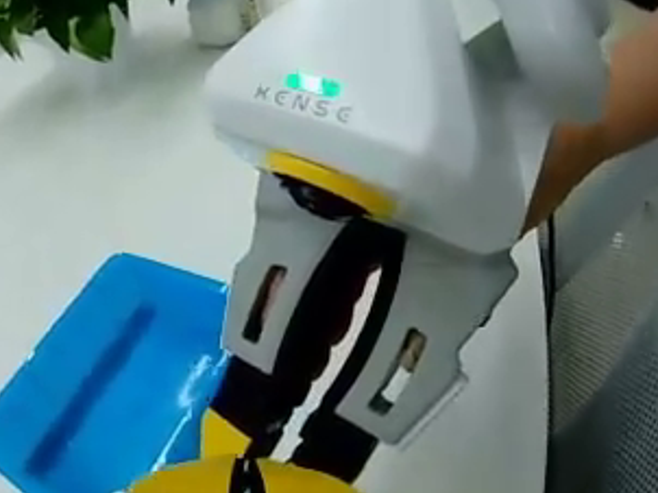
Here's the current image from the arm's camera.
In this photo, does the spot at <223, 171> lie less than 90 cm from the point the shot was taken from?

yes

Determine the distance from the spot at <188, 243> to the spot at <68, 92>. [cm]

45.2

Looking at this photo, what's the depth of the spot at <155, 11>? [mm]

864

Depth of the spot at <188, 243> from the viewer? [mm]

369

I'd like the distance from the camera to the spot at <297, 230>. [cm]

13.7

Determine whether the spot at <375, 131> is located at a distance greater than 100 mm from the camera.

no

